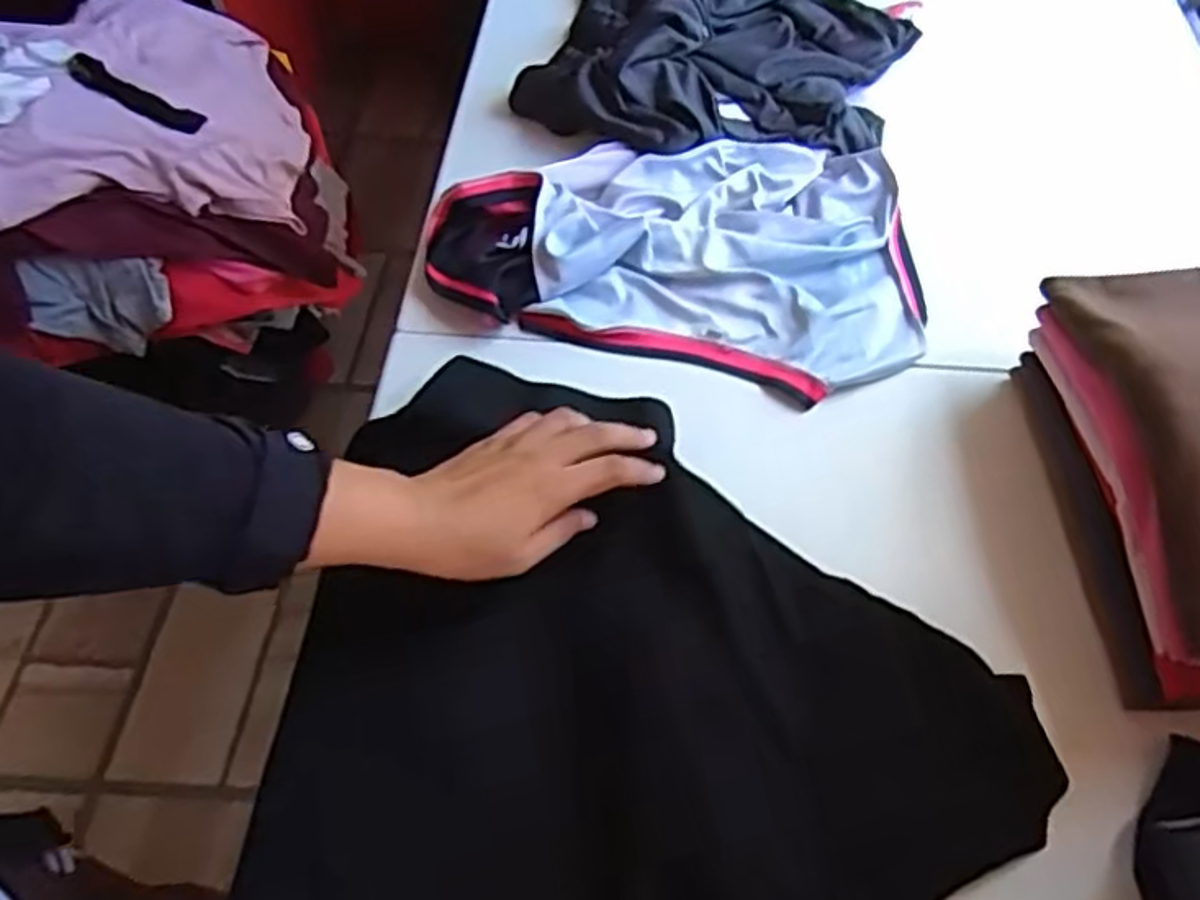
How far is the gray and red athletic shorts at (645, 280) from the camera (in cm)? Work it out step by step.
Endpoints: (422, 271), (916, 271)
True size ≈ 39.4 cm
Size in the image = 916 − 422 = 494 px
Focal length ≈ 930 px
Depth = focal length × true size / size in the image = 930 × 39.4 / 494 = 74.2 cm
